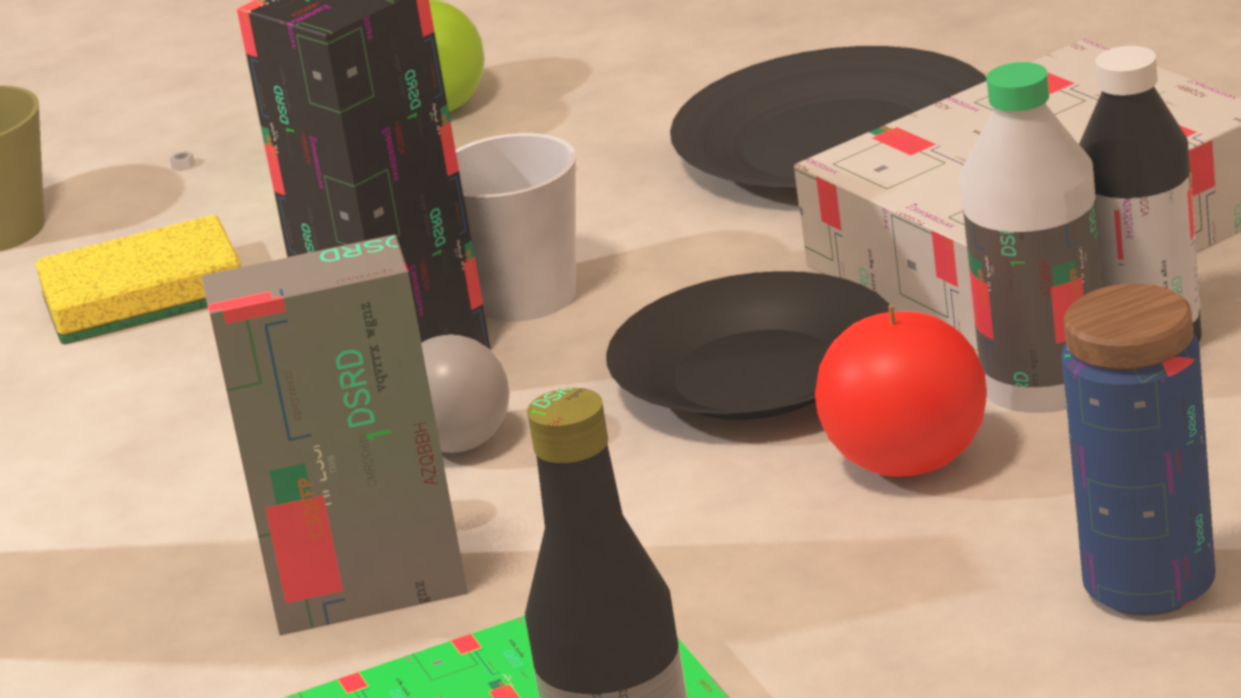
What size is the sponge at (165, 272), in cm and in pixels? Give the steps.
Physical size ≈ 11.1 cm
Edges: (46, 303), (236, 254)
Size in pixels = sqrt((236 - 46)^2 + (303 - 254)^2) = 196 px
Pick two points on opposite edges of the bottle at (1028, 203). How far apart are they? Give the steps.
Physical size ≈ 18.1 cm
Edges: (1016, 62), (1048, 412)
Size in pixels = sqrt((1048 - 1016)^2 + (412 - 62)^2) = 351 px
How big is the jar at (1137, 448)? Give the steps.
Physical size ≈ 15.2 cm
Edges: (1126, 284), (1149, 614)
Size in pixels = sqrt((1149 - 1126)^2 + (614 - 284)^2) = 331 px
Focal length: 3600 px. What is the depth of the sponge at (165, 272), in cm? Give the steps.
Depth = focal length * physical size / size in pixels = 3600 * 11.1 / 196 = 203.9 cm
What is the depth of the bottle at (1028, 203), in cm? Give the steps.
Depth = focal length * physical size / size in pixels = 3600 * 18.1 / 351 = 185.6 cm
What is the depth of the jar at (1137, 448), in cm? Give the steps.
Depth = focal length * physical size / size in pixels = 3600 * 15.2 / 331 = 165.3 cm
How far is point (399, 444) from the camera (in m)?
1.702
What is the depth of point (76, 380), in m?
2.002
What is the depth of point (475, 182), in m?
2.011
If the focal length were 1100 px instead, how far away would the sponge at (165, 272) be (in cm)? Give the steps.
Depth = focal length * physical size / size in pixels = 1100 * 11.1 / 196 = 62.3 cm
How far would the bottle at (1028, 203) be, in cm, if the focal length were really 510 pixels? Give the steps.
Depth = focal length * physical size / size in pixels = 510 * 18.1 / 351 = 26.3 cm
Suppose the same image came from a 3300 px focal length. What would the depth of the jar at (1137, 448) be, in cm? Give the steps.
Depth = focal length * physical size / size in pixels = 3300 * 15.2 / 331 = 151.5 cm
